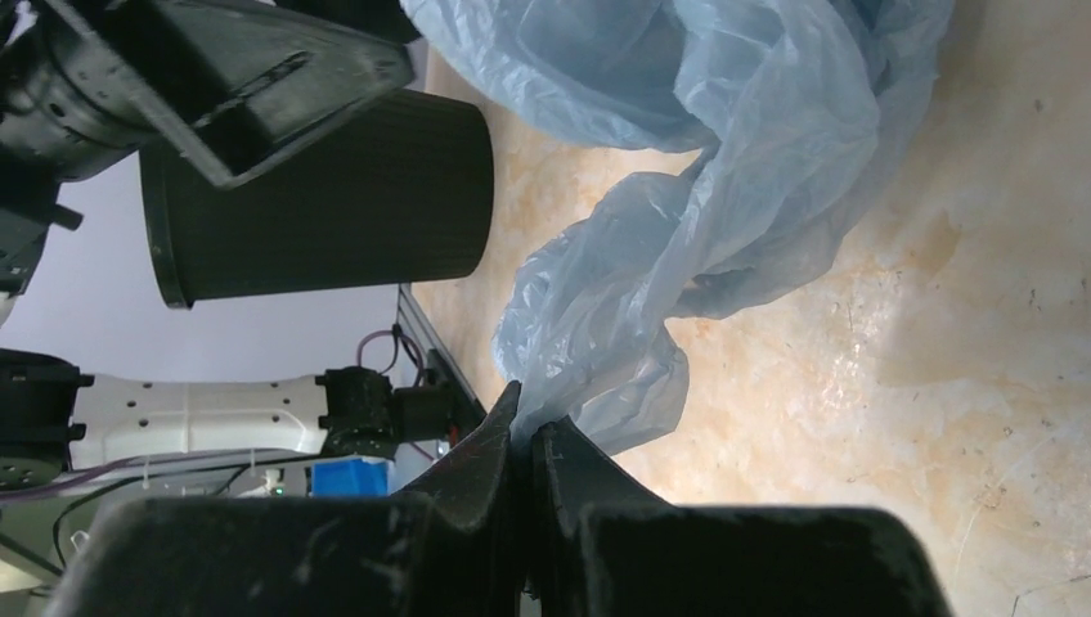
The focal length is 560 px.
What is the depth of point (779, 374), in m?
0.240
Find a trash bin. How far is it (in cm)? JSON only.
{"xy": [369, 212], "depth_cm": 47.7}
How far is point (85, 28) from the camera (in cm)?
17.1
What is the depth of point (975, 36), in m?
0.170
